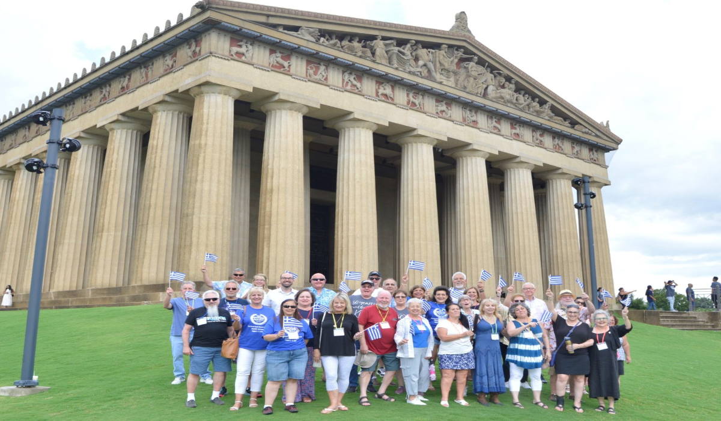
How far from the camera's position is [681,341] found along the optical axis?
24328 millimetres

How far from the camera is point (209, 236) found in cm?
2186

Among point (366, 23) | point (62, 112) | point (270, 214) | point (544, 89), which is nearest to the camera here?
point (62, 112)

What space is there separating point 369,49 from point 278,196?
9.09 m

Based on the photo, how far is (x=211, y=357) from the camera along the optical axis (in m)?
9.54

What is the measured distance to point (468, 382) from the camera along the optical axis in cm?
1234

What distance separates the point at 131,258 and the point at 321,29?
12.8 meters

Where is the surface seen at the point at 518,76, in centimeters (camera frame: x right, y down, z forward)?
(881, -747, 3456)

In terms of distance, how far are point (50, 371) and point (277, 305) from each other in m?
5.33

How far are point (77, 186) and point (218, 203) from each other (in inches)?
408

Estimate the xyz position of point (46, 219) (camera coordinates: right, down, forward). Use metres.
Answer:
(-6.31, 0.18, 12.49)

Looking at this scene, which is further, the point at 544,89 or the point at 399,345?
the point at 544,89

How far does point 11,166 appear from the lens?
1405 inches

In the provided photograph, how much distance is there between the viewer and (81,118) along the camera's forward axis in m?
29.2

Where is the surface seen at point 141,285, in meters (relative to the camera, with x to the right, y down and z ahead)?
(-7.94, 2.71, 22.53)

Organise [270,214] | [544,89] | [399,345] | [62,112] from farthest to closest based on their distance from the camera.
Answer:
[544,89]
[270,214]
[62,112]
[399,345]

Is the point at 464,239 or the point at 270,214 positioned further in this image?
the point at 464,239

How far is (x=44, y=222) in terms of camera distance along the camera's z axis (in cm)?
1245

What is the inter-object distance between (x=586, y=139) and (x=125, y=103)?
25.6 m

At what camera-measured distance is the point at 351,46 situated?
27297 mm

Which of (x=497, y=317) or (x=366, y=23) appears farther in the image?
(x=366, y=23)

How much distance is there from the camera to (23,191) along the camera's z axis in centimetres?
3453

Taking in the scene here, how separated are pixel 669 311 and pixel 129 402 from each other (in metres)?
30.5
